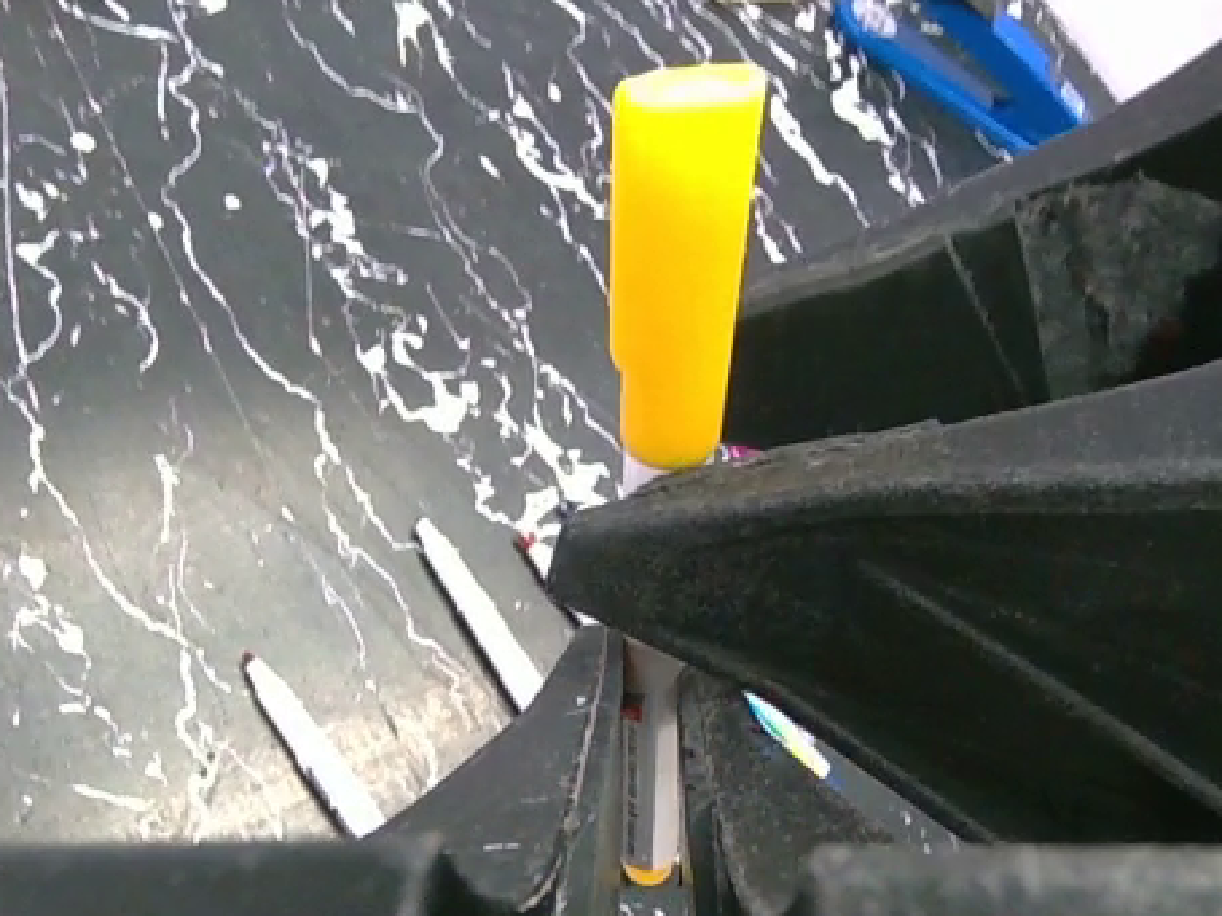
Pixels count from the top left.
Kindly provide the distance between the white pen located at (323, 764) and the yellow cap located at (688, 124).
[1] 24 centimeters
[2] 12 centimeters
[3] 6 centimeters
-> [1]
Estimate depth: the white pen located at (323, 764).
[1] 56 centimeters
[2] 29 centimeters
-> [2]
